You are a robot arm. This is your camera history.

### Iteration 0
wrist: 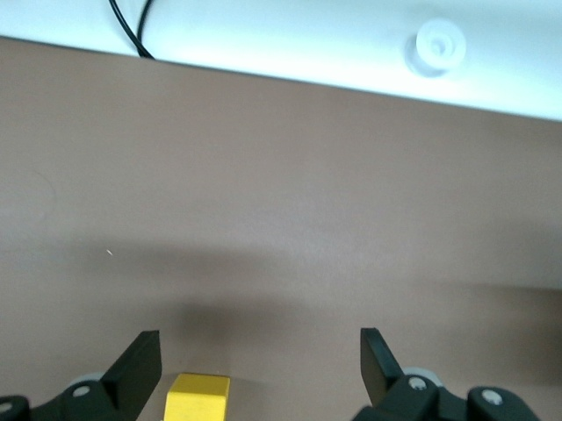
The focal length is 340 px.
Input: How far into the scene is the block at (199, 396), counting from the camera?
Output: 28.3 cm
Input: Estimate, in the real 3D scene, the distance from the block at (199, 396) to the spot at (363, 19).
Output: 42.6 cm
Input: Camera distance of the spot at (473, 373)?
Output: 34.6 cm
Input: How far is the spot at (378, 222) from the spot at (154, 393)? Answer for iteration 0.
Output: 28.0 cm
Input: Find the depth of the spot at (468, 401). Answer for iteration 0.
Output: 9.6 cm

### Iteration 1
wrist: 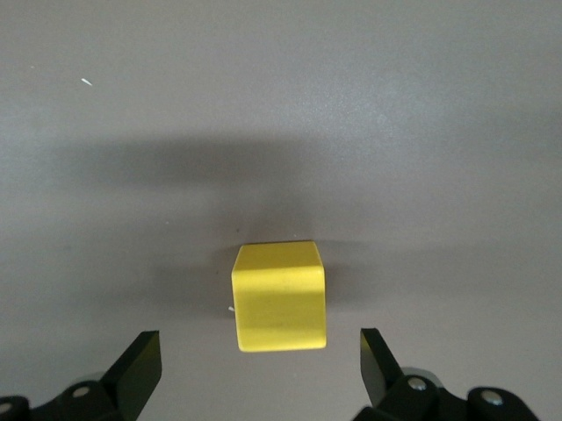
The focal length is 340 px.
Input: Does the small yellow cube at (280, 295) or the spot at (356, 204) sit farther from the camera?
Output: The spot at (356, 204)
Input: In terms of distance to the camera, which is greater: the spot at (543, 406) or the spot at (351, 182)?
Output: The spot at (543, 406)
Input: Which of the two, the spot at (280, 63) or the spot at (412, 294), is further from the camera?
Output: The spot at (412, 294)
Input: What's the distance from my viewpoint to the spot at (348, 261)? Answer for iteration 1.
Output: 23.0 cm
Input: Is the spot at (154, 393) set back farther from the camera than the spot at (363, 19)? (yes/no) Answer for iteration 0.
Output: No

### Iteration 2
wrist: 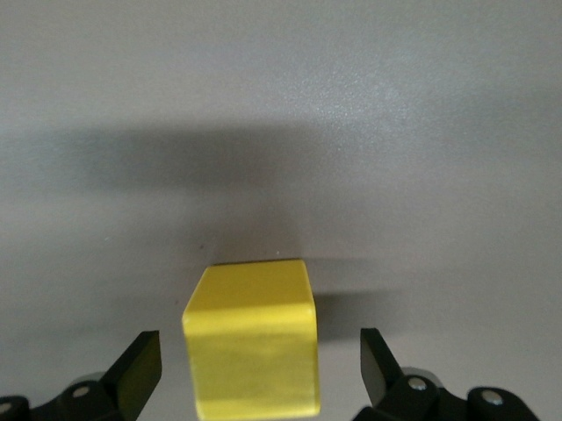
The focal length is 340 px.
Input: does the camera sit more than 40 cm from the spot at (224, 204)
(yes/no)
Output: No
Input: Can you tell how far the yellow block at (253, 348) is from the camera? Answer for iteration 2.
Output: 12.8 cm

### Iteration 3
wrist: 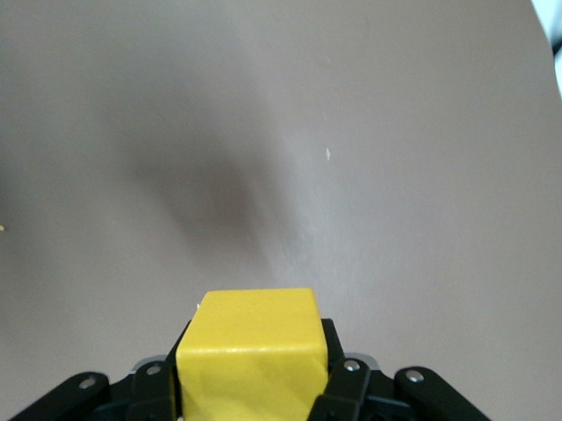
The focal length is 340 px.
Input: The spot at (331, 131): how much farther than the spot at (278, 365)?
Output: 17.4 cm
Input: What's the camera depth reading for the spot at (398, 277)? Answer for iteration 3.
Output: 29.8 cm
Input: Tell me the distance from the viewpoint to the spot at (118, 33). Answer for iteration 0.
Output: 36.9 cm
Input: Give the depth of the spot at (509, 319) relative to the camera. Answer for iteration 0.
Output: 35.5 cm
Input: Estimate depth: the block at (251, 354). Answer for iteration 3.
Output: 11.0 cm
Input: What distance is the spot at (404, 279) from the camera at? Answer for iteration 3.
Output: 29.9 cm
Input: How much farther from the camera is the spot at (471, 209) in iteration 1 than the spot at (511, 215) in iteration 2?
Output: 5.4 cm
